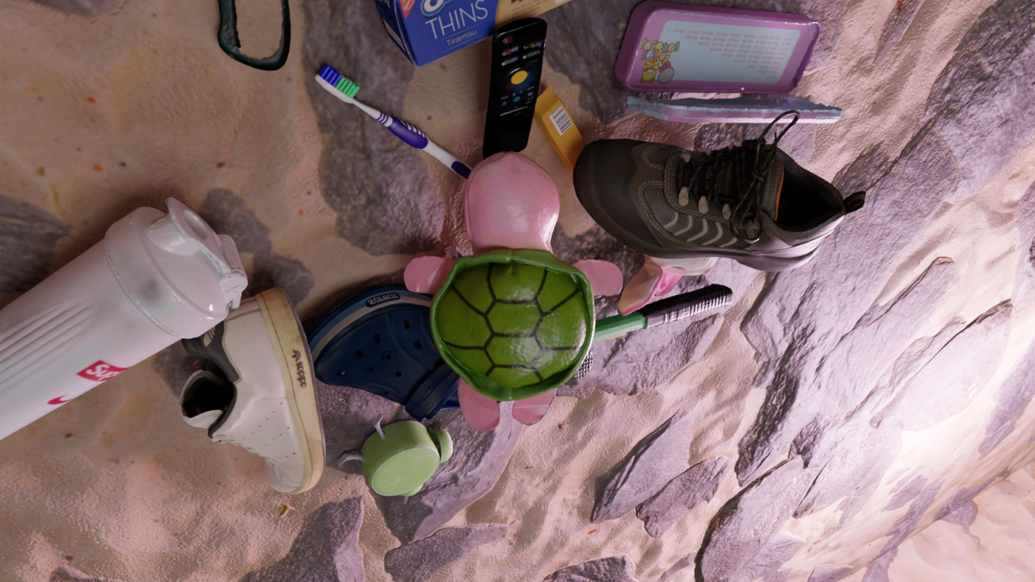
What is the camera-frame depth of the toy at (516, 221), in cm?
62.4
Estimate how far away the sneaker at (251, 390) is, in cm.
63.1
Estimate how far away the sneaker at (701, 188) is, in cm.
61.1
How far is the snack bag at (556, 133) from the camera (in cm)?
64.1
